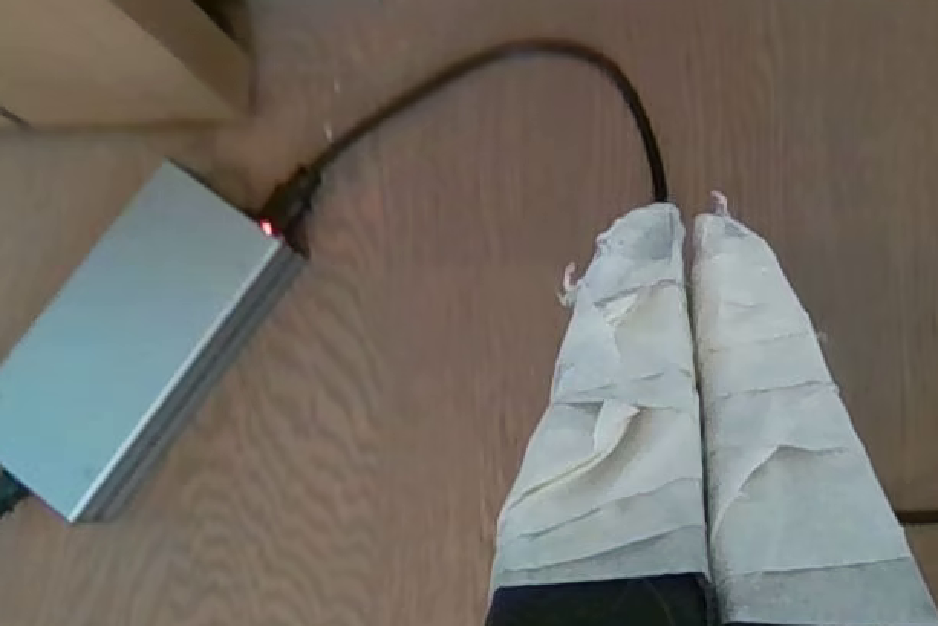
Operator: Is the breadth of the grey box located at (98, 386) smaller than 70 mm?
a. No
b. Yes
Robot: a. No
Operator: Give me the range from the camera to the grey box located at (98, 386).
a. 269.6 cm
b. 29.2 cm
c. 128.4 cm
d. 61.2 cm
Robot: d. 61.2 cm
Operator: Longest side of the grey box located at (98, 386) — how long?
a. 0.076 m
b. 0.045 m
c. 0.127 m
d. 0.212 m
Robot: d. 0.212 m
